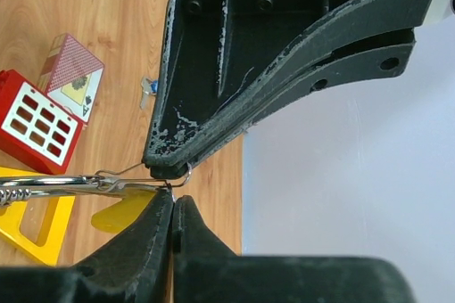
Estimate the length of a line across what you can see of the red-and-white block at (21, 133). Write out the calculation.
True span: about 6.7 cm
Opposite edges: (9, 154), (45, 95)
Apparent span = sqrt((45 - 9)^2 + (154 - 95)^2) = 69 px
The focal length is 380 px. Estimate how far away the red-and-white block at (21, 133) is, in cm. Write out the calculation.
Depth = focal length * true span / apparent span = 380 * 6.7 / 69 = 36.9 cm
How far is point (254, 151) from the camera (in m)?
0.846
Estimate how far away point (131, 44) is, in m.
0.564
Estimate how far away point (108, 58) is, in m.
0.518
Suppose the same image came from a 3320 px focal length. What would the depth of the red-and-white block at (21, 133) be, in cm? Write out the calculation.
Depth = focal length * true span / apparent span = 3320 * 6.7 / 69 = 322.4 cm
